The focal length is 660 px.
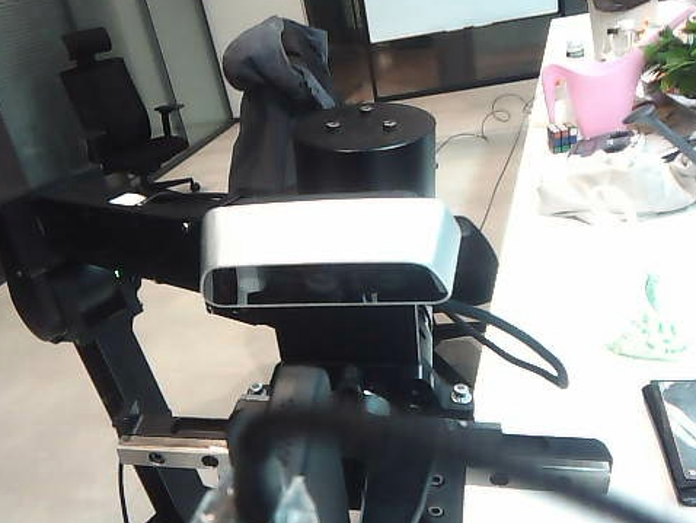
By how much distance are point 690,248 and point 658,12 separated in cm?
159.3

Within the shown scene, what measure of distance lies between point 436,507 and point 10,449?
2.610 meters

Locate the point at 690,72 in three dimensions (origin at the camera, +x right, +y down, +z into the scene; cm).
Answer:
(71.1, -39.4, 140.1)

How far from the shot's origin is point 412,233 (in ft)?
0.579

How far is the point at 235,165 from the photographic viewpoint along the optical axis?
1846 mm

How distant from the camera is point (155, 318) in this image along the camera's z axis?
10.015ft

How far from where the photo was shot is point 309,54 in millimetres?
1641

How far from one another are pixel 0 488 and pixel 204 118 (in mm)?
3872

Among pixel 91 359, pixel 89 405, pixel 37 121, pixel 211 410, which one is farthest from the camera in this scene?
pixel 37 121

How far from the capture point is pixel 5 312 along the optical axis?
11.626 ft

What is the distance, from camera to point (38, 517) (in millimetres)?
2077

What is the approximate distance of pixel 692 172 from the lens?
1258 millimetres

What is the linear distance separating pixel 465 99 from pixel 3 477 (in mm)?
3996

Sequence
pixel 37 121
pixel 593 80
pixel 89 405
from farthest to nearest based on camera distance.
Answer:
pixel 37 121 → pixel 89 405 → pixel 593 80

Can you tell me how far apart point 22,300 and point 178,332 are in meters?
2.461

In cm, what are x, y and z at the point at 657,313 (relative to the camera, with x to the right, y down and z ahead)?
(39.5, 6.6, 87.2)

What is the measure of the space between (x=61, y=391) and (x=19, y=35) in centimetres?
234.2

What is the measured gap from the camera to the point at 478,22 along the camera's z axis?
3638mm

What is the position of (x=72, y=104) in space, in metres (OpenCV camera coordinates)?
(-1.717, -0.979, 4.032)

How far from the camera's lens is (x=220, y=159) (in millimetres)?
5038

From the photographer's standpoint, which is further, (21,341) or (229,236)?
(21,341)

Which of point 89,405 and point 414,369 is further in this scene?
point 89,405

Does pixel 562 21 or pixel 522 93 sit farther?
pixel 522 93
